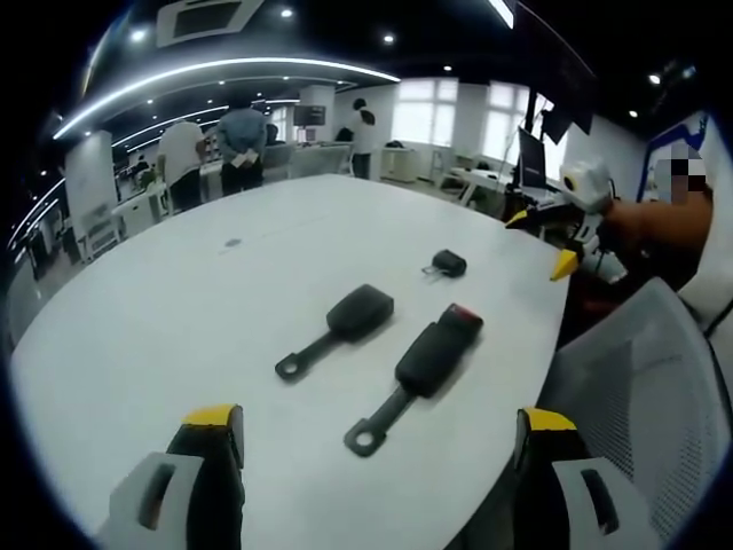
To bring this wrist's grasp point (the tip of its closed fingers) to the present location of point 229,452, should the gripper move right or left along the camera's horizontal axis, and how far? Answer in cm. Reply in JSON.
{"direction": "left", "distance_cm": 5.6}

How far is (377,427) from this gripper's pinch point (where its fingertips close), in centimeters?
9.6

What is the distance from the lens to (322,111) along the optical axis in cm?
316.8

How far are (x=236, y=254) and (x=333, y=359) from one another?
0.323m

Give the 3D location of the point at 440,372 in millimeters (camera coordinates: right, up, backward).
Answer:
(59, -75, -217)

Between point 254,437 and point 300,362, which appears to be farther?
point 300,362

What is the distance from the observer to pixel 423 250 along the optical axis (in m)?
0.472

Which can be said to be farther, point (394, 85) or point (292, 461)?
point (394, 85)

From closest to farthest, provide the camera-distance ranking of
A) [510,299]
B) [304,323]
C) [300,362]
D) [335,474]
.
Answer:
[335,474]
[300,362]
[304,323]
[510,299]

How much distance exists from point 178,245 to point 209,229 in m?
0.101

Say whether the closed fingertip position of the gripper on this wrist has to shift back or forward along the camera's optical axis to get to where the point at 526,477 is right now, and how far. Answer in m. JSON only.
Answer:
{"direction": "back", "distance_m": 0.063}

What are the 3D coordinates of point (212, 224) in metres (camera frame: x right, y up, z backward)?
(-0.474, 0.201, -0.560)

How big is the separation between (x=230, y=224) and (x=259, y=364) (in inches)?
19.49

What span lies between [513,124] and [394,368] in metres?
5.016

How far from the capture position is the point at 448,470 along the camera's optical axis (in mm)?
162

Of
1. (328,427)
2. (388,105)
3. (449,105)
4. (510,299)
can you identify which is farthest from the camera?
(388,105)

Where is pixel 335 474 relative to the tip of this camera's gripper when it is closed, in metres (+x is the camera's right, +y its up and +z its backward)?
(-0.038, -0.088, -0.040)

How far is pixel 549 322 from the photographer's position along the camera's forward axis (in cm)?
32.1

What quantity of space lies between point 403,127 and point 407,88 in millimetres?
994

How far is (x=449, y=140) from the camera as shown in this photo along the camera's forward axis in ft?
13.273

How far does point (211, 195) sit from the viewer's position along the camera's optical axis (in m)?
1.832

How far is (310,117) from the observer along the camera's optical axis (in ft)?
10.090

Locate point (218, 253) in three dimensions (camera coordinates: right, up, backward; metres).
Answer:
(-0.332, 0.084, -0.422)

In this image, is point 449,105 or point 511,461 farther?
point 449,105

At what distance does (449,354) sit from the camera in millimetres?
230

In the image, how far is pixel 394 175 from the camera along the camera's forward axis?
4.367 m

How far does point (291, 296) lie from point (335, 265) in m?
0.103
